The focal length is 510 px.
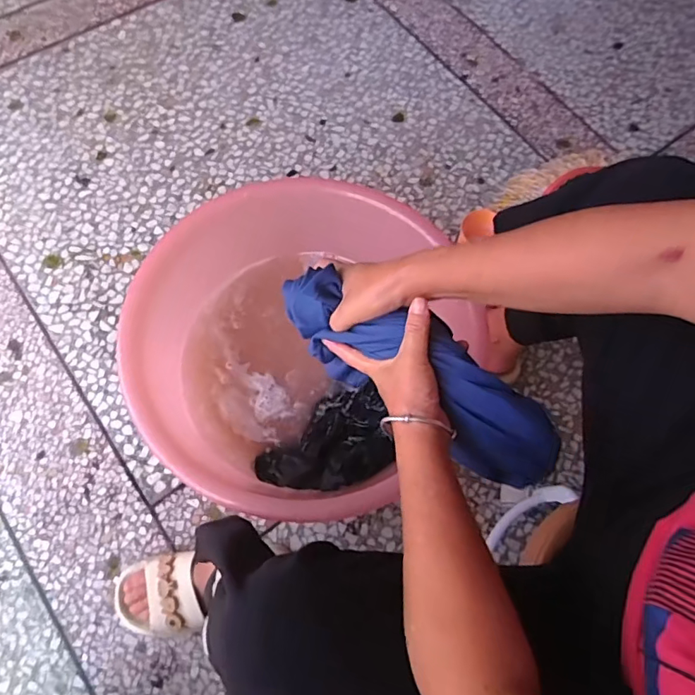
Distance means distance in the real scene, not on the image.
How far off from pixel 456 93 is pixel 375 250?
50.6cm

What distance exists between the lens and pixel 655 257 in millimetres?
355

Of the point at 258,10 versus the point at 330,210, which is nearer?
the point at 330,210

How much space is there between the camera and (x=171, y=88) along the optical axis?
1098mm

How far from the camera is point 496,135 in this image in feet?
3.597

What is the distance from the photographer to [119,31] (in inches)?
45.60

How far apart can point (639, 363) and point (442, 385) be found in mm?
207

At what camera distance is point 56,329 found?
0.866 meters

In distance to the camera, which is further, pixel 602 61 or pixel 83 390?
pixel 602 61

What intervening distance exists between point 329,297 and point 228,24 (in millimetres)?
1010

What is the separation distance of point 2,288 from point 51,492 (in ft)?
1.249

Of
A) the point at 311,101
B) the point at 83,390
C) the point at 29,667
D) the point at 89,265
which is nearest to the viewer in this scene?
the point at 29,667

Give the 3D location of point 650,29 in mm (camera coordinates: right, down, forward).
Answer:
(734, -767, 1254)

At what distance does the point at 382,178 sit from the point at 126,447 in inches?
27.25

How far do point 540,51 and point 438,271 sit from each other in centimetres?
105.1

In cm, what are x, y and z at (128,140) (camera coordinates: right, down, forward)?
(-44.3, -41.9, 103.5)

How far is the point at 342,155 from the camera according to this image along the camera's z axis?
1.048 meters

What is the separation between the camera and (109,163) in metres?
1.010

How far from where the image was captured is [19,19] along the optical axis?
3.777 feet

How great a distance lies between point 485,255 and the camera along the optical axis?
42.0cm

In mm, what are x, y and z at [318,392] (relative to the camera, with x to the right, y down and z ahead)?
(-46, 72, 807)

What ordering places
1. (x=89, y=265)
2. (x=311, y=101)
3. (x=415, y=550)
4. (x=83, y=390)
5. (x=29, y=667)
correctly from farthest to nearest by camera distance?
(x=311, y=101) > (x=89, y=265) > (x=83, y=390) > (x=29, y=667) > (x=415, y=550)

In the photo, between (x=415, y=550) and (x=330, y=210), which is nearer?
(x=415, y=550)
